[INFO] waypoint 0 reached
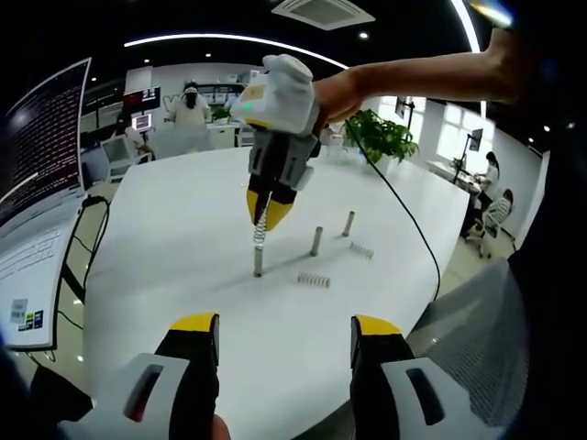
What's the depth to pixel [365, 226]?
Approximately 18.3 inches
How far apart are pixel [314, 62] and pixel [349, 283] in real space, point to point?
Approximately 264.0 inches
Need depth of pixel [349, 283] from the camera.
Approximately 12.1 inches
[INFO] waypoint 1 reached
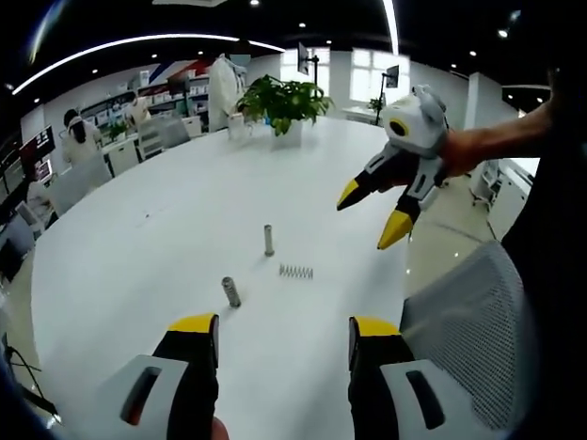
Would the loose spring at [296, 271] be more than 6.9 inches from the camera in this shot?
Yes
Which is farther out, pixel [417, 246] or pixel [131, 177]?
Pixel [417, 246]
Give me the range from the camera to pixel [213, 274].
Approximately 11.5 inches
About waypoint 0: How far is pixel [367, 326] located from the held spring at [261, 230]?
Approximately 7.6 inches
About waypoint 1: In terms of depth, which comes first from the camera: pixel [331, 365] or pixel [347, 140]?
Pixel [331, 365]
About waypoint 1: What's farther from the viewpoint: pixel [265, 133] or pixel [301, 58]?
Pixel [301, 58]
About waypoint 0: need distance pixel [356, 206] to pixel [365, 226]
Approximately 4.7 inches
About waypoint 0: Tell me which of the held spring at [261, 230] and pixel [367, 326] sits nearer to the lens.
Pixel [367, 326]
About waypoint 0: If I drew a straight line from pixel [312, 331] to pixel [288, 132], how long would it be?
Approximately 9.8 inches
